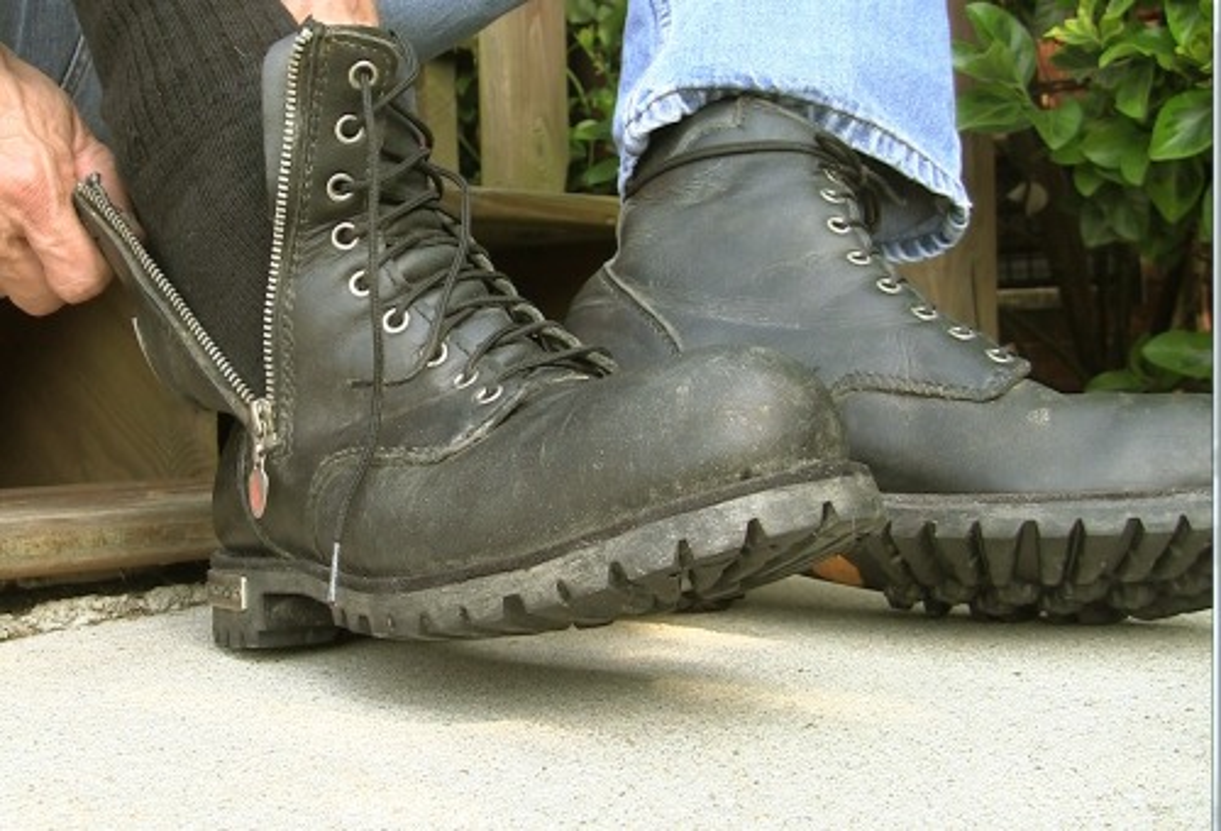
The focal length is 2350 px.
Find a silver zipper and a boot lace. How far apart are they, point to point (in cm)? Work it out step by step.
Silver zipper: pixel (279, 208), depth ≈ 104.8 cm
Boot lace: pixel (450, 282), depth ≈ 104.6 cm
Gap in the image plane ≈ 8.3 cm
Depth gap = 104.8 − 104.6 = 0.2 cm
Straight-line distance = √(gap in the image plane² + depth gap²) = √(8.3² + 0.2²) = 8.3 cm
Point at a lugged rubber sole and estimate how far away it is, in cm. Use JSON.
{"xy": [560, 580], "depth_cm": 94.4}
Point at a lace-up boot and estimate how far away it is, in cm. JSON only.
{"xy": [460, 414], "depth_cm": 101.2}
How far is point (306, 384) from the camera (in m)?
1.054
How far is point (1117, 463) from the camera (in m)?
1.095
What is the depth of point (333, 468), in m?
1.041
